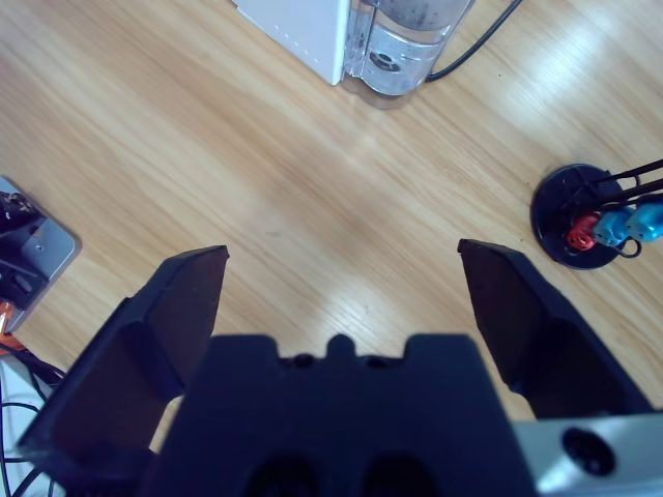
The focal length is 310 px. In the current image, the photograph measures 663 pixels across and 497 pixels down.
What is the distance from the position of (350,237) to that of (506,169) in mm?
179

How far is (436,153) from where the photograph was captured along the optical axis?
1.035 ft

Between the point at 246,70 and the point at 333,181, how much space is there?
13.9cm

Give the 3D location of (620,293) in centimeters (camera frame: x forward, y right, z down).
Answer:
(32.6, 30.1, 3.3)

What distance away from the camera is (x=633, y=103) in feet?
1.10

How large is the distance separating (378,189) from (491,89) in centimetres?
16.4

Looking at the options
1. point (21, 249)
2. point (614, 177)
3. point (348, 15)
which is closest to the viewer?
point (348, 15)

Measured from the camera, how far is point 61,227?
10.97 inches

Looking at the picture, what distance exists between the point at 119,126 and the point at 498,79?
1.266 feet

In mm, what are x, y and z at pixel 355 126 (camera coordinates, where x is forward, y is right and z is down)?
(310, 16, -137)

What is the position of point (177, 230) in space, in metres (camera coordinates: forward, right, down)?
(0.292, -0.154, -0.031)

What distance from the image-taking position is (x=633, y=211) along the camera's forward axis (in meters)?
0.24

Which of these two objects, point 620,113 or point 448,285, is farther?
point 620,113

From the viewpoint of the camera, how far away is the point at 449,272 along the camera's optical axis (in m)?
0.31

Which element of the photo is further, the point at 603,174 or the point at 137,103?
the point at 603,174

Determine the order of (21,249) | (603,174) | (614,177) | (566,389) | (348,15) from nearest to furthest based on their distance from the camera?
(566,389) < (348,15) < (21,249) < (614,177) < (603,174)

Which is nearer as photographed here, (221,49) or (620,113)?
(221,49)

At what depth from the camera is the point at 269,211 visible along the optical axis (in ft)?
0.98

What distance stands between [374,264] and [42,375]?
1.076 ft

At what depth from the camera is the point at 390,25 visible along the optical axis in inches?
8.40

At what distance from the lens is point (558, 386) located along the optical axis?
74 mm

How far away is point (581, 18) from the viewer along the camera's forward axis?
0.33 metres

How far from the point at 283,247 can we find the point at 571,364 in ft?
0.84
